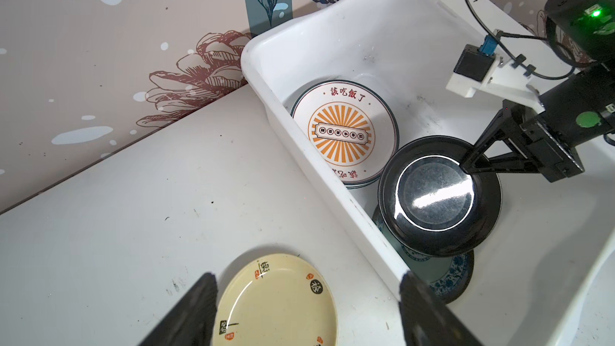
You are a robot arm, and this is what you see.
Input: Identify the direction, left or right, in which the black plate at (438,204) must move to be horizontally centred in the picture.
Output: left
Input: Please indicate whether the pale yellow plate at (275,326) is to the right or left of the gripper jaws in the image.
Output: left
Input: Which is it in the photo: is the pale yellow plate at (275,326) up or down from the black plate at (438,204)?
Output: down
Input: Would the fingertips end up beyond the pale yellow plate at (275,326) if the gripper moved forward exactly 8 centimetres?
Output: no
